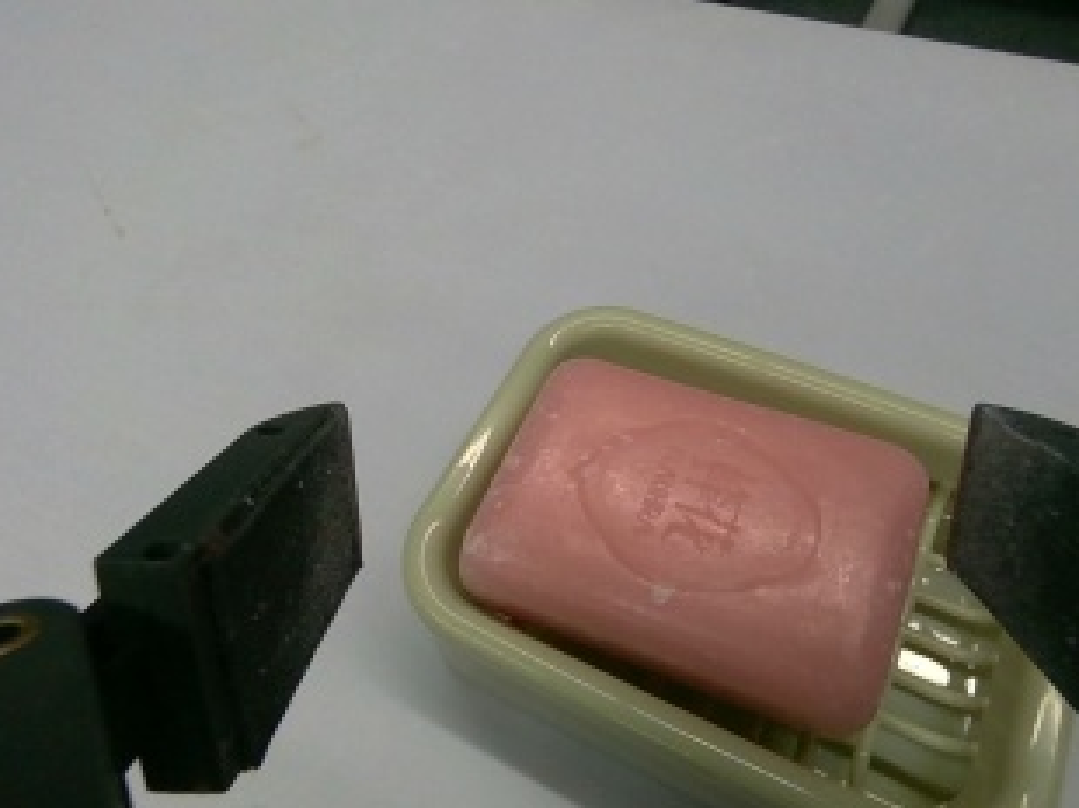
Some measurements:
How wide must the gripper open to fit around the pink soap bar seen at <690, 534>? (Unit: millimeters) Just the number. 51
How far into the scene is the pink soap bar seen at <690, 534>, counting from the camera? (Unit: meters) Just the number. 0.133
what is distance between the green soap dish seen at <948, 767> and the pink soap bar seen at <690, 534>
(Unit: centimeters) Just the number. 6.1
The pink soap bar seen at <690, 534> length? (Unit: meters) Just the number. 0.074
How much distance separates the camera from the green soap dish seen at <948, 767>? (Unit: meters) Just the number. 0.131
